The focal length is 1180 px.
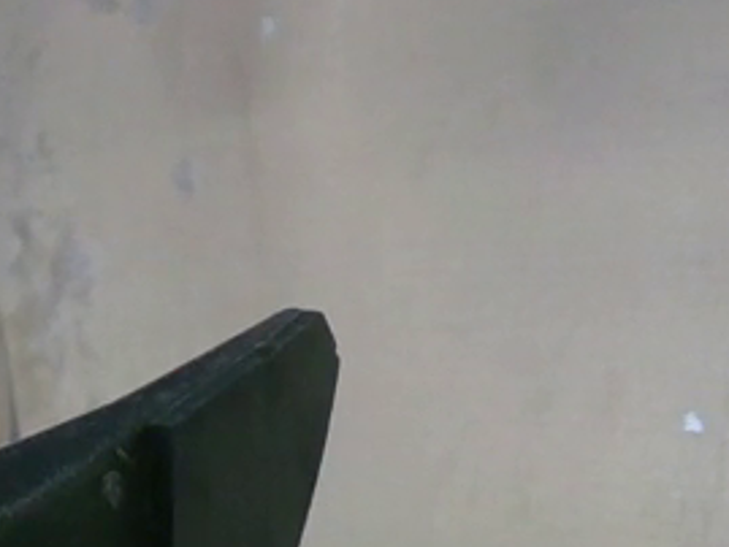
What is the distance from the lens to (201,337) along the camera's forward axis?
49.1cm

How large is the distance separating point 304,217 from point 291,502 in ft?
0.93

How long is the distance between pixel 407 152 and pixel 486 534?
0.12 m

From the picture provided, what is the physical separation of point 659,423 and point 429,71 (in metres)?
0.13

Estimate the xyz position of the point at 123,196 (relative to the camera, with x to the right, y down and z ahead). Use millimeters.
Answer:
(-94, -32, 526)

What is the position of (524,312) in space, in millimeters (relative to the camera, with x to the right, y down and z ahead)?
(46, 11, 339)

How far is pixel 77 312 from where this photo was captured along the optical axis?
0.58 m

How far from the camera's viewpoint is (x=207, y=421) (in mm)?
119

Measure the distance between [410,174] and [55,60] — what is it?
0.24 metres

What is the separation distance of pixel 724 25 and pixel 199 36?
0.790ft

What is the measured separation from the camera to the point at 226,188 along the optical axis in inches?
18.08

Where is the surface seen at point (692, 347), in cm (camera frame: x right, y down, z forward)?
(8.2, 1.9, 29.0)

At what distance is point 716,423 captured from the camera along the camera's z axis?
11.32 inches

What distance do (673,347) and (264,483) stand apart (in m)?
0.18

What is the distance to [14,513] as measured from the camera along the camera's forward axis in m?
0.09

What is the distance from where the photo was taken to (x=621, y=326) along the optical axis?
1.012 feet

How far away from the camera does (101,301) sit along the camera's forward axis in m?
0.56

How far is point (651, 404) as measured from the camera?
0.998ft
